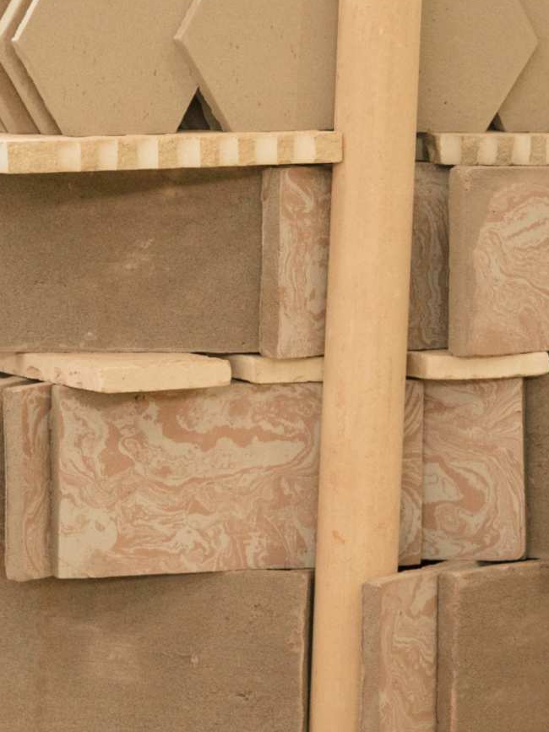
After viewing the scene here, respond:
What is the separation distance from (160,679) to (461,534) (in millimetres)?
594

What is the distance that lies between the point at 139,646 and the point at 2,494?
14.4 inches

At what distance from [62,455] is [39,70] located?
2.13ft

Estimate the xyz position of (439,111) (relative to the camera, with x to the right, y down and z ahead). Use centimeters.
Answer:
(29, -45, 394)

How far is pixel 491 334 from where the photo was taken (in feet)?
12.9

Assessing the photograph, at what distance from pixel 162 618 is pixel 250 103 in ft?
3.00

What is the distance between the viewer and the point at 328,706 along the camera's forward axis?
3.89 metres

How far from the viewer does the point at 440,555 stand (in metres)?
4.03

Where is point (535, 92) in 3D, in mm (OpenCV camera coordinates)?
(471, -492, 4036)

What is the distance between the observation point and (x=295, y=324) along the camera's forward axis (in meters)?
3.85

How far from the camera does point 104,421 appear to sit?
12.5 feet

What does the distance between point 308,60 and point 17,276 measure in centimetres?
62

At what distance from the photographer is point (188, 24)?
12.2 ft

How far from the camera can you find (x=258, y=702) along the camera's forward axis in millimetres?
3938

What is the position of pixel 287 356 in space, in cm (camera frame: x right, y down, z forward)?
(2, -2, 385)

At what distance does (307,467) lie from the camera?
3931 mm

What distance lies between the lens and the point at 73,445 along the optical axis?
150 inches

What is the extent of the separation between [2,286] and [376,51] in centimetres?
75
